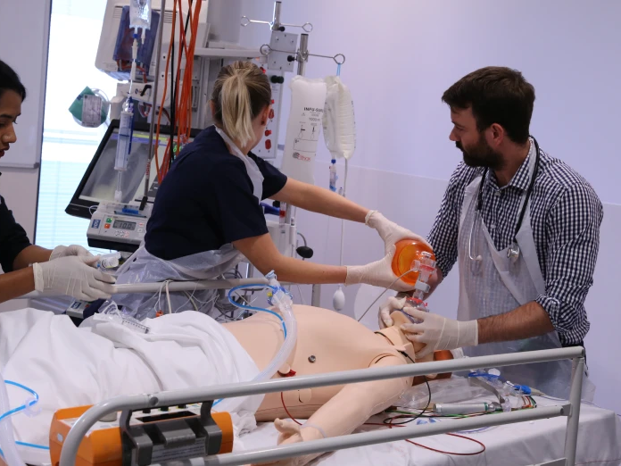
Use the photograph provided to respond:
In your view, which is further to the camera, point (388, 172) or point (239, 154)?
point (388, 172)

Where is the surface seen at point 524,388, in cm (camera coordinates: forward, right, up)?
(231, 71, -52)

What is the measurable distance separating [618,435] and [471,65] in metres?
2.02

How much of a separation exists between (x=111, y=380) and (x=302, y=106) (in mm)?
2027

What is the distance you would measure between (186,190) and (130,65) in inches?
82.0

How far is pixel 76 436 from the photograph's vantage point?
42.6 inches

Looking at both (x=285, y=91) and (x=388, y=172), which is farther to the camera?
(x=285, y=91)

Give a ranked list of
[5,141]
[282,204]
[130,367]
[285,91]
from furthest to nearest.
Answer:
[285,91] → [282,204] → [5,141] → [130,367]

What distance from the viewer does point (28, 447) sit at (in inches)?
55.9

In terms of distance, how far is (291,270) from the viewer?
235cm

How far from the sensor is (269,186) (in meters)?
2.68

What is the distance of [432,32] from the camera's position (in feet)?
12.7

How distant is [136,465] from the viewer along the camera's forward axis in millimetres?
1107

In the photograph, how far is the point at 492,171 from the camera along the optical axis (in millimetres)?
2482

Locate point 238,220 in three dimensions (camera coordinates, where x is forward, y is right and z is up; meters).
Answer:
(2.24, -0.23, 0.04)

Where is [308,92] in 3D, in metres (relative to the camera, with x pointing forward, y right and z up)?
(3.35, -0.01, 0.68)

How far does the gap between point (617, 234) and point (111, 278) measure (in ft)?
6.53

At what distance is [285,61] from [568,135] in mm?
1341

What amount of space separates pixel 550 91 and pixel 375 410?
1.85 m

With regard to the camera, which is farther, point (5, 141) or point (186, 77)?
point (186, 77)

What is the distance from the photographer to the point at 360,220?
2.76 meters

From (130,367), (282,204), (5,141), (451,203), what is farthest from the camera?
(282,204)

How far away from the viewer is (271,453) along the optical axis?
1247 mm
